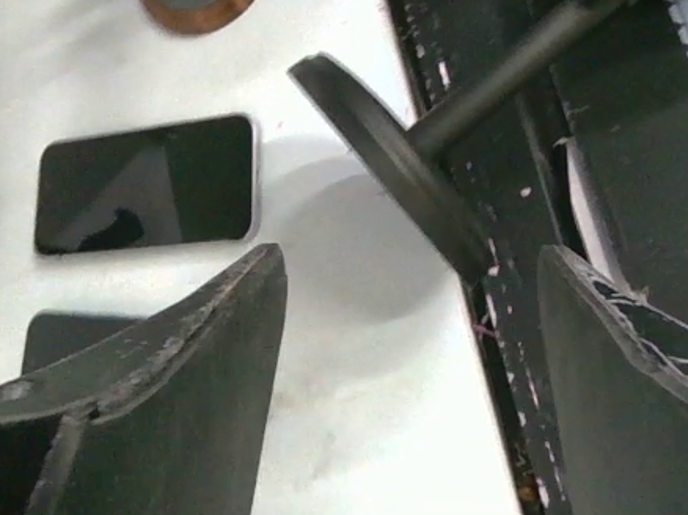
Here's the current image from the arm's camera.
Q: What's the actual width across the phone at (145, 189)?
A: 6.6 cm
Q: Give me the depth of the phone at (145, 189).
A: 37.6 cm
